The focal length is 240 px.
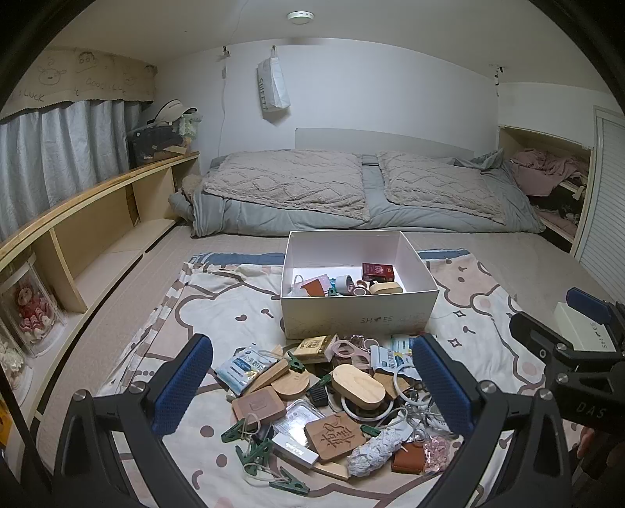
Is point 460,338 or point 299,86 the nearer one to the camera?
point 460,338

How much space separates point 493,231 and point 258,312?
1.15 m

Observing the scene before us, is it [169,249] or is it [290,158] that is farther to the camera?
[290,158]

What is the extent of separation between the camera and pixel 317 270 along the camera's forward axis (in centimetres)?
67.3

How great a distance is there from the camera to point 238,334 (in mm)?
476

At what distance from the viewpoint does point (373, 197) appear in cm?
101.5

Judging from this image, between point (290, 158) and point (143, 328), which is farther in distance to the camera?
point (290, 158)

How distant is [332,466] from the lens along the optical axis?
0.24 m

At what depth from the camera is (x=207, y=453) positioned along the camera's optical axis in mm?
246

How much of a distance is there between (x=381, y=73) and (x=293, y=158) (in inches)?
28.97

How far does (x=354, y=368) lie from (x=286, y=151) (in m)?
1.08

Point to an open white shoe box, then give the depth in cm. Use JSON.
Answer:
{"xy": [359, 309], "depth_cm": 43.0}

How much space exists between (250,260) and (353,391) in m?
0.52

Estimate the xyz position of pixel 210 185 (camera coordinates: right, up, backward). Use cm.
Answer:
(-40.2, 33.2, -86.7)

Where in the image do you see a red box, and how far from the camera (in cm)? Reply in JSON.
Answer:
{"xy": [377, 272], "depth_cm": 62.6}

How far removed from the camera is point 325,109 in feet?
3.57

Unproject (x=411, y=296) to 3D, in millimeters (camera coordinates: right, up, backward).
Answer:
(189, -53, -417)

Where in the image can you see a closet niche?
[555, 188]

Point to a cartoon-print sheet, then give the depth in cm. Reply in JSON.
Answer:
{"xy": [219, 305], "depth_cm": 54.7}

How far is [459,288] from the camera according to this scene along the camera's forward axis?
23.29 inches

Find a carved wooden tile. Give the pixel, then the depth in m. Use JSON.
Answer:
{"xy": [336, 434], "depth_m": 0.276}

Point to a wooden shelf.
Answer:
(86, 231)

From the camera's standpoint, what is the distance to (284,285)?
47.5 cm
